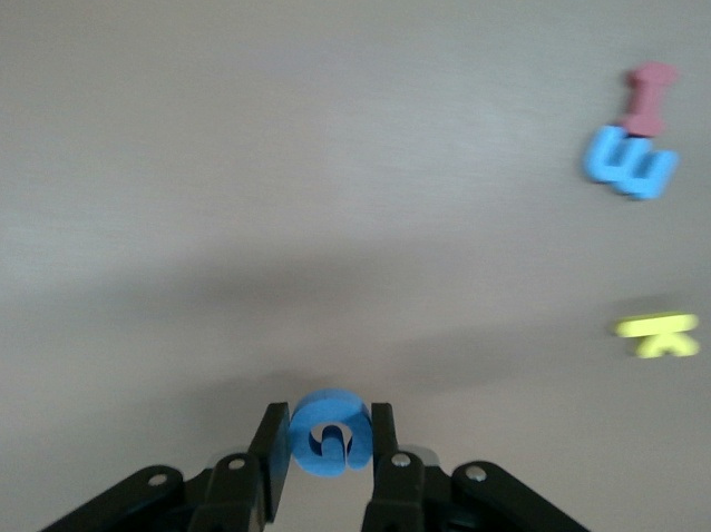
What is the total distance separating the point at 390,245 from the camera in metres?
0.210

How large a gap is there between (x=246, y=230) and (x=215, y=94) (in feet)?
0.215

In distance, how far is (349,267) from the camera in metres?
0.212

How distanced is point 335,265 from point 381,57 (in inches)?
3.92

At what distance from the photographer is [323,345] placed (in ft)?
0.712

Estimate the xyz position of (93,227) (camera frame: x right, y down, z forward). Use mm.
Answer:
(-128, -19, 210)

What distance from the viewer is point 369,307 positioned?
214 millimetres

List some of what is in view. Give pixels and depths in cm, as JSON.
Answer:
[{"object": "blue letter", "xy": [631, 167], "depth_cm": 19.8}, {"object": "round letter", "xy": [330, 435], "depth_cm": 15.5}]

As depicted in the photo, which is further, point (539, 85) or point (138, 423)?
point (138, 423)

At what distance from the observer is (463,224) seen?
209 millimetres

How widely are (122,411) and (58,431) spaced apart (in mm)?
36

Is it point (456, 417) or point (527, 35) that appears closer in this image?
point (527, 35)

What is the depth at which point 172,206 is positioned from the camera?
0.209 metres

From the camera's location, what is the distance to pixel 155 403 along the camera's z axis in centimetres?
22.2

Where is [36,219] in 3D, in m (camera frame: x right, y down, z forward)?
(-0.156, -0.023, 0.210)

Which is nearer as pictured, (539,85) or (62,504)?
(539,85)

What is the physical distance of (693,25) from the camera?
0.196 m

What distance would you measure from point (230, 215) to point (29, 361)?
130 mm
